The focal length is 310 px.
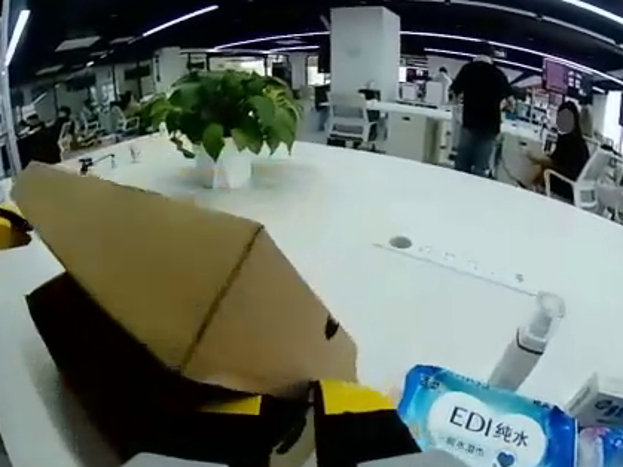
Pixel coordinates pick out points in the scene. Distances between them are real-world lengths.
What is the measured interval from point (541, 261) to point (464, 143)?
7.750 ft

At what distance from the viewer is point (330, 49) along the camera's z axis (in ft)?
16.87

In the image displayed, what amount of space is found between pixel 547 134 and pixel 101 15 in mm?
6600

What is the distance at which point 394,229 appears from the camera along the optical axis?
0.56m

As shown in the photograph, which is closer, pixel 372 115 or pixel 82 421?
pixel 82 421

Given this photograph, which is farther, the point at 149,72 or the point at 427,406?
the point at 149,72

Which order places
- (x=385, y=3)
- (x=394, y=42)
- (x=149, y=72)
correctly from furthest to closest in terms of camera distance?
(x=149, y=72) → (x=394, y=42) → (x=385, y=3)

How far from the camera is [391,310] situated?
0.36 meters

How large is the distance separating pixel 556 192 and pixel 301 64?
544.3 cm

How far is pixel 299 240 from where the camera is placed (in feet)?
1.69

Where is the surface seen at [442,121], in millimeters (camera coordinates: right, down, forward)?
(1451, -1236, 3083)

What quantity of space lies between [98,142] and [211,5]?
3.27 metres

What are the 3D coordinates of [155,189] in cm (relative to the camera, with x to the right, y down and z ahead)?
(-40.9, -11.9, 74.7)

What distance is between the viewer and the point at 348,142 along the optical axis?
3543 mm

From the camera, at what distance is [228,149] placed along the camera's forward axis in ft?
2.26

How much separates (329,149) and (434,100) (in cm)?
473.1

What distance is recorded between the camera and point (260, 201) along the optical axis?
0.66m

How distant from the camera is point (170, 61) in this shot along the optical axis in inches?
219.62

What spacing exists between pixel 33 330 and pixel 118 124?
6.34 meters

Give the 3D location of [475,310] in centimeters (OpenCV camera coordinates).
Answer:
(21.4, 9.7, 35.9)

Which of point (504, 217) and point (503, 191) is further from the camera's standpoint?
point (503, 191)

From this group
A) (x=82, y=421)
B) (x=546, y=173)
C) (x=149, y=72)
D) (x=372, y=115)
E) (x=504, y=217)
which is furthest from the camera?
(x=149, y=72)

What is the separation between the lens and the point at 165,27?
15.970 feet
